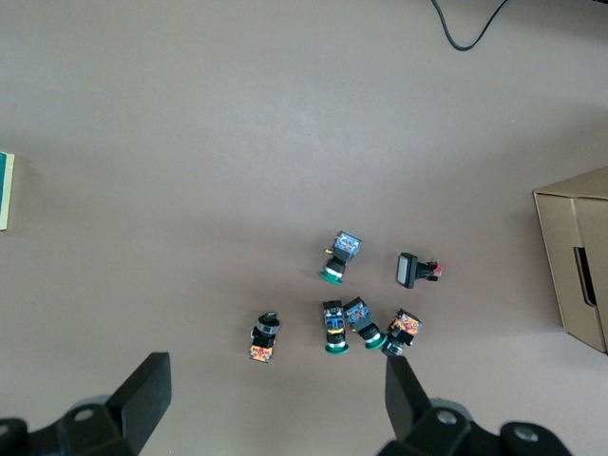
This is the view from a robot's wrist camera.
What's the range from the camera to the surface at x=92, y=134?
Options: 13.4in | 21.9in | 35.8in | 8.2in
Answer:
21.9in
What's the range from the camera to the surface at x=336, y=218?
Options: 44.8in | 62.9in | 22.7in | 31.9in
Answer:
22.7in
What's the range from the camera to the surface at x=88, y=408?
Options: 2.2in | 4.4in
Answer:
4.4in
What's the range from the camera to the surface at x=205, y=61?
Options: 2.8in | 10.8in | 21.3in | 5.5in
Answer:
21.3in
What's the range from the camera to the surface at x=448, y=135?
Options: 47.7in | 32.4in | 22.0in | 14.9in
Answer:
22.0in
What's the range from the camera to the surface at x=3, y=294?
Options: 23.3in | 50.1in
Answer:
23.3in
